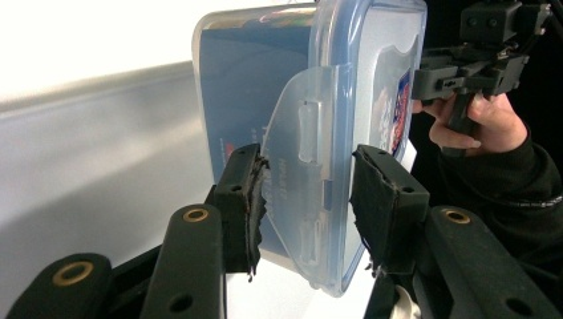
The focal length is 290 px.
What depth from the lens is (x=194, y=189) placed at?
0.19 m

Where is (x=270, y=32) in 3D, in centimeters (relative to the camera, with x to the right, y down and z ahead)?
(-0.4, -4.4, 9.9)

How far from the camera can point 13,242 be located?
0.399ft

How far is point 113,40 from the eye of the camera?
0.599ft

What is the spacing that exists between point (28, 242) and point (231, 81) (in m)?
0.11

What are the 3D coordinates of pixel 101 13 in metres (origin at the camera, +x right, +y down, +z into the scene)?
(-0.117, -0.095, 0.185)

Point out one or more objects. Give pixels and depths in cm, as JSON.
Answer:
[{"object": "container", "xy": [344, 80], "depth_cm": 9.0}]

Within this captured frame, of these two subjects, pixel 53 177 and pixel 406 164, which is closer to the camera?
pixel 53 177

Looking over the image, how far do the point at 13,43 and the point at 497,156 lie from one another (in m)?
0.41

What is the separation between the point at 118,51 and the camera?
18.2 cm

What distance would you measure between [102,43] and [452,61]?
0.30m

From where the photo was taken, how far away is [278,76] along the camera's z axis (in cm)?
10.3

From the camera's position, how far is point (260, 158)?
10.1cm

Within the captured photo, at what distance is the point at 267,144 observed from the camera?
0.381 ft

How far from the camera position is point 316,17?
0.09 m

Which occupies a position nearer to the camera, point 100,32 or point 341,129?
point 341,129

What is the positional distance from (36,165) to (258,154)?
11.6cm

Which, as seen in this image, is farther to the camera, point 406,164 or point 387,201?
point 406,164
